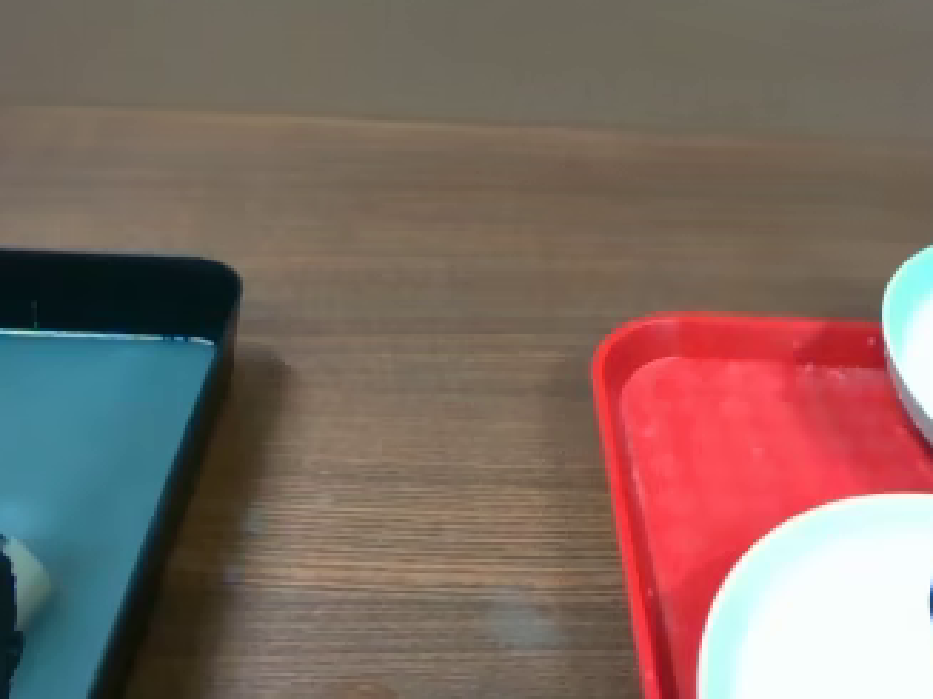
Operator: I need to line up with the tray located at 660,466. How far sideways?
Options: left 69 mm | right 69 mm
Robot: right 69 mm
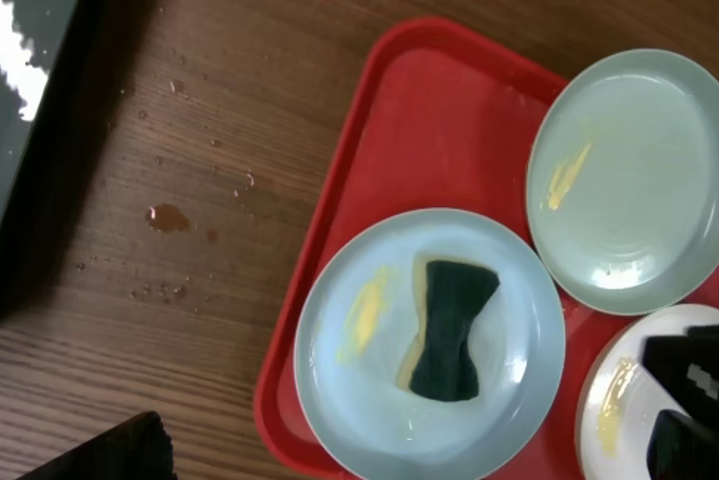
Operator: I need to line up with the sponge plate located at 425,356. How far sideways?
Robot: right 10 mm
